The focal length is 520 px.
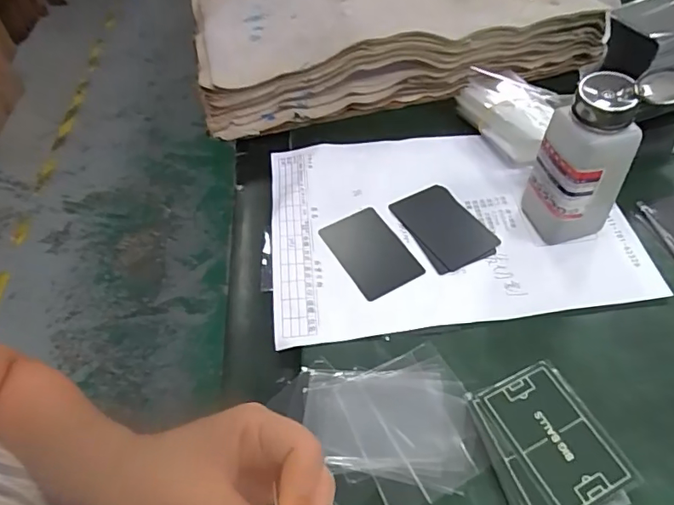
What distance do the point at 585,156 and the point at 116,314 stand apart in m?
1.28

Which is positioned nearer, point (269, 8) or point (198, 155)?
point (269, 8)

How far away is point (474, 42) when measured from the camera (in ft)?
1.66

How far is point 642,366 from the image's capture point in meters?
0.34

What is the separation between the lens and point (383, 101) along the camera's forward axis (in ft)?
1.75

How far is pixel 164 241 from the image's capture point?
4.982ft

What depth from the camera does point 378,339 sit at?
14.49 inches

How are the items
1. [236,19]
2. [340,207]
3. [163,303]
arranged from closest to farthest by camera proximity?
[340,207], [236,19], [163,303]

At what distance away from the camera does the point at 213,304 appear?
137.9 centimetres

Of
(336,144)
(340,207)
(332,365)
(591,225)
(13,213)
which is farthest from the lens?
(13,213)

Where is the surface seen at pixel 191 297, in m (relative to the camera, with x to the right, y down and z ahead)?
(-0.381, 0.120, 1.390)

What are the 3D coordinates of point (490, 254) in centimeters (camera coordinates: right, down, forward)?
(12.5, 0.2, 41.0)

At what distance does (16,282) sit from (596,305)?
152.8cm

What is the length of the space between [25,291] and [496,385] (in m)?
1.46

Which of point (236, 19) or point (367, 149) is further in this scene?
point (236, 19)

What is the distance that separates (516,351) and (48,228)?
154.1 cm

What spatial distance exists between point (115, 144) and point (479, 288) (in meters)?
1.69

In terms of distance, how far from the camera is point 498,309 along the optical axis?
37.6cm

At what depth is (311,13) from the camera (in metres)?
0.53

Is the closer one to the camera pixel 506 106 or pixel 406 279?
pixel 406 279

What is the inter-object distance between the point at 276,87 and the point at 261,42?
62 mm

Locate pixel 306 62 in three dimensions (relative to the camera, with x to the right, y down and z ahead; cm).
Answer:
(-2.8, -17.9, 48.7)

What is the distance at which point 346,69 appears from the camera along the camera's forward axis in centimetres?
49.8
